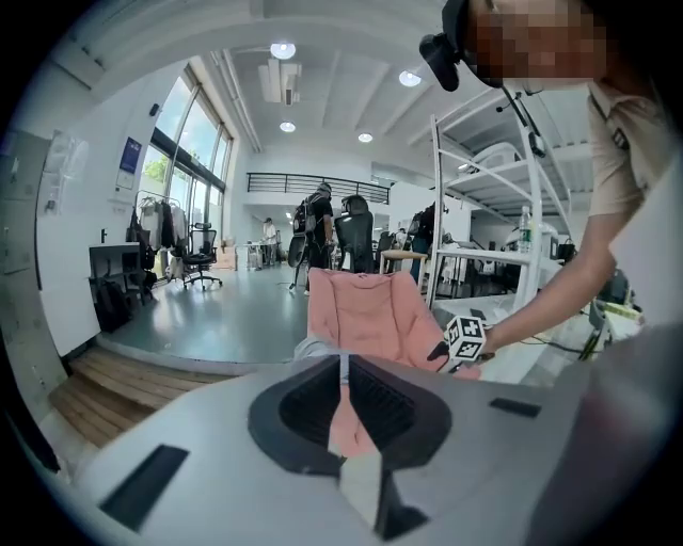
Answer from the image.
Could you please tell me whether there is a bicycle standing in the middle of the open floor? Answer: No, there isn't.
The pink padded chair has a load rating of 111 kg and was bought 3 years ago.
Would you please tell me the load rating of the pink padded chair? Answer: 111 kg
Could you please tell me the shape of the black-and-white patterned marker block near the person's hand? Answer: Roughly a cube
how far pixel x=384, y=275 from pixel x=349, y=185
Measure in feet. A rough figure will do. Answer: 21ft.
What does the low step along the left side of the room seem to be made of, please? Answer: It seems to be made of wooden planks.
